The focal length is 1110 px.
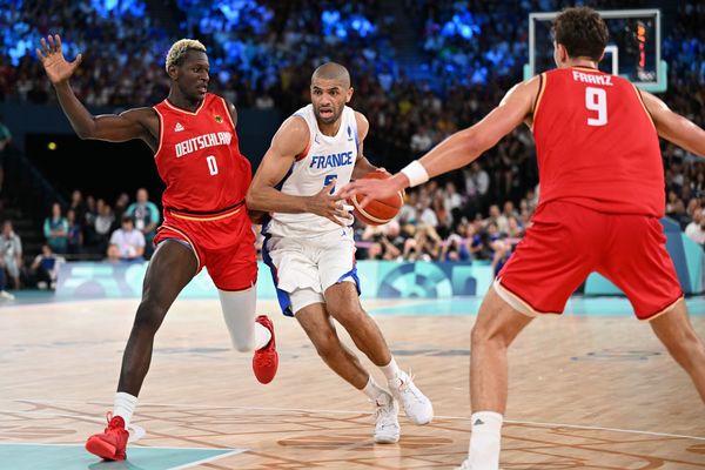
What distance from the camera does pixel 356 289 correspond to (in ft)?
20.6

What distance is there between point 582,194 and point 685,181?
15.7 meters

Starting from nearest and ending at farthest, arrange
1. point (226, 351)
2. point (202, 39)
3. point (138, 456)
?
1. point (138, 456)
2. point (226, 351)
3. point (202, 39)

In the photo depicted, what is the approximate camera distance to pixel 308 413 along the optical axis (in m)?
7.01

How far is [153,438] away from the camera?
610 centimetres

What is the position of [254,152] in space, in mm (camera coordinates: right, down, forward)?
(-2192, -1851, 24719)

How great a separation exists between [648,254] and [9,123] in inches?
812

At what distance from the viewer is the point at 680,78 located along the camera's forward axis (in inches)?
889

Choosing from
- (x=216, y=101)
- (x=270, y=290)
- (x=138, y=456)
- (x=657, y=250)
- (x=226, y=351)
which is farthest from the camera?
(x=270, y=290)

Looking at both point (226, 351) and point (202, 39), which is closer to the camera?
point (226, 351)

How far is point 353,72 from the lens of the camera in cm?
2591

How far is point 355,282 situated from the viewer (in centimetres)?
632

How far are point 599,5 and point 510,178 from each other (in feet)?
18.4

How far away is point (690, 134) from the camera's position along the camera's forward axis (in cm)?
480

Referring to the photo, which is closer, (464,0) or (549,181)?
(549,181)

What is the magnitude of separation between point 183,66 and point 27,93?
18.1 meters

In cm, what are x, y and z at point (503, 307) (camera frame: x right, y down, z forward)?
(63, 30, 459)

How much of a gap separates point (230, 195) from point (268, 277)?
12.9 metres

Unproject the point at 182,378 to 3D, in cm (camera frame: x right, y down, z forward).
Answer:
(-135, 115, 880)

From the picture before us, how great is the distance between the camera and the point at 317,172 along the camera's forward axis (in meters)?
6.44

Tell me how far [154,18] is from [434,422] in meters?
22.4

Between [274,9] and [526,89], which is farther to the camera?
[274,9]

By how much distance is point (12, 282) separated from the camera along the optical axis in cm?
2214
